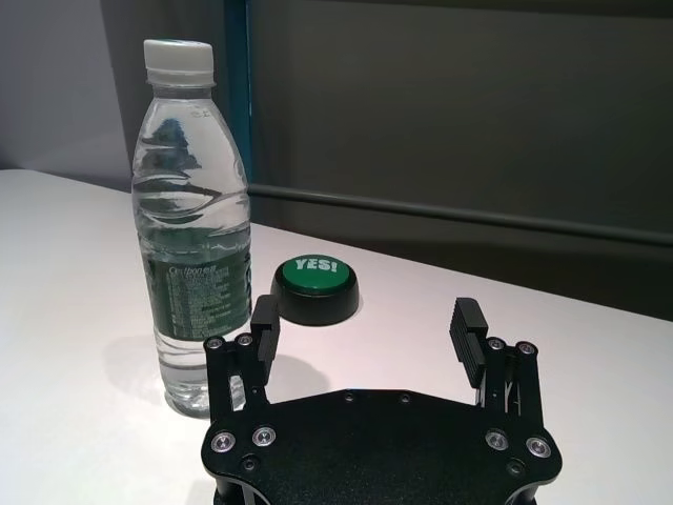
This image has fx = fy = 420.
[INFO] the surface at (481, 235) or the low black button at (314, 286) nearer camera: low black button at (314, 286)
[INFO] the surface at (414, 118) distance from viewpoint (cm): 83.4
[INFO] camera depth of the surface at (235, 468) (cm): 9.6
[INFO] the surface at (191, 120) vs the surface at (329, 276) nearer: surface at (191, 120)
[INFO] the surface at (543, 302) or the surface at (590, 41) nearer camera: surface at (543, 302)
